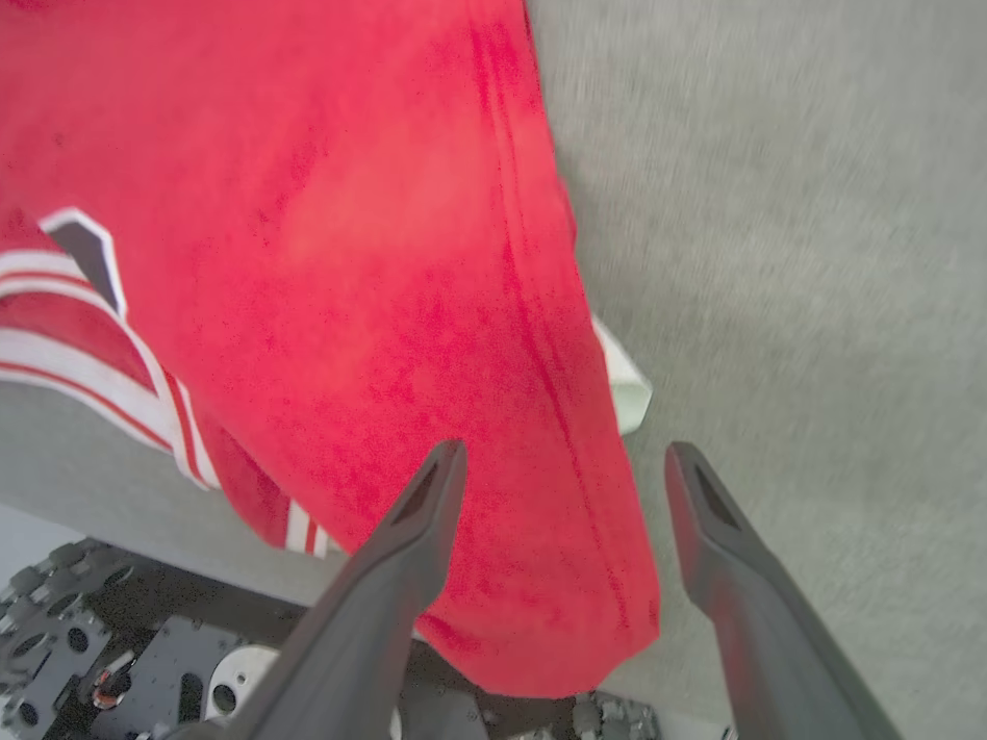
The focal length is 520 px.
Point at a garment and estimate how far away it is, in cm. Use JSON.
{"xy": [272, 150], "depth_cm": 16.3}
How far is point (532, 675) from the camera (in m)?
0.180
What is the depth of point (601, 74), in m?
0.162
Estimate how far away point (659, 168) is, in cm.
16.2
